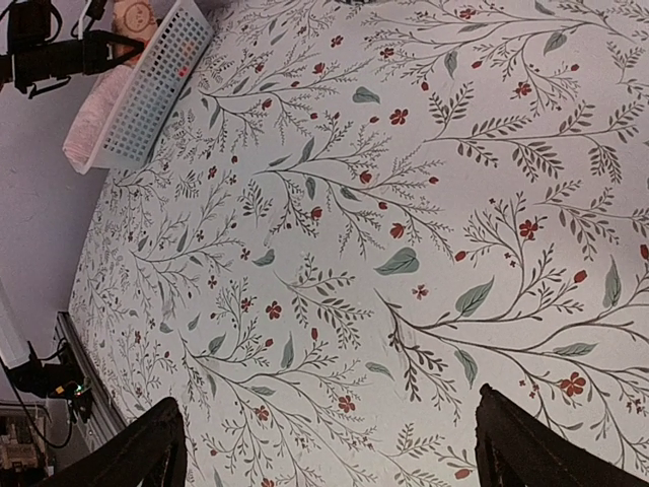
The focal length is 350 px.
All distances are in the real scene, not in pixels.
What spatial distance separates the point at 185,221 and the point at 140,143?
193mm

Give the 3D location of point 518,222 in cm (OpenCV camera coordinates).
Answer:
(13.0, -1.3, 20.8)

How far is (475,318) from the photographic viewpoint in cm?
21.1

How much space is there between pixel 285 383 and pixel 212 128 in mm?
330

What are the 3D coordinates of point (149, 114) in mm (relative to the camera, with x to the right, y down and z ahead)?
(-278, -201, 472)

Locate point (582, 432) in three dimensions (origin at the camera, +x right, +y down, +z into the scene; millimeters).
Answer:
(161, 120, 152)

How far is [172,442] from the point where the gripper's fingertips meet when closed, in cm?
4.9

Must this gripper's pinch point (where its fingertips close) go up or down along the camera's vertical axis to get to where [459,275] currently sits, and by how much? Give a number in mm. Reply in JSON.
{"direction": "up", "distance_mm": 29}

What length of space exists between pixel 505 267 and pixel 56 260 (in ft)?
2.813

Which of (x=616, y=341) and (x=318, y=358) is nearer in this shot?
(x=616, y=341)

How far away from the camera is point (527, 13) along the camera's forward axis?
227mm

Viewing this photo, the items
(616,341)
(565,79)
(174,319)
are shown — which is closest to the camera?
(616,341)

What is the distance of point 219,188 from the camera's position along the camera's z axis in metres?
0.384

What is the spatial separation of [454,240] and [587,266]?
9.5 centimetres

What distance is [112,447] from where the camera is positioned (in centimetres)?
6.1

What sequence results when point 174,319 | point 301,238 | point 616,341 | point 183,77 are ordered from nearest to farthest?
1. point 616,341
2. point 301,238
3. point 174,319
4. point 183,77

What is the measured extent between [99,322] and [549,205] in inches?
25.28

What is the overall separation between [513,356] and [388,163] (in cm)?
17.4

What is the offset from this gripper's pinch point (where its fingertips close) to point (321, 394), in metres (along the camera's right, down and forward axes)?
(-0.005, 0.069, 0.163)

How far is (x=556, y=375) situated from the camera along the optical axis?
6.79 inches

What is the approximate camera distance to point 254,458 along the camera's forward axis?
27.6 cm

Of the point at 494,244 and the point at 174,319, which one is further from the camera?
the point at 174,319

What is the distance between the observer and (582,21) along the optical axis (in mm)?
197

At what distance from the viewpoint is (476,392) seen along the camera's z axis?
0.649 feet

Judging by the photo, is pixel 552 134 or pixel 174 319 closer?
pixel 552 134

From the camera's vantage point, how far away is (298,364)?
275mm

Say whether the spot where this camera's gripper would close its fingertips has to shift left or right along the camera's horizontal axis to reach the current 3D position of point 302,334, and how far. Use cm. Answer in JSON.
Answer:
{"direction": "left", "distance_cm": 2.1}
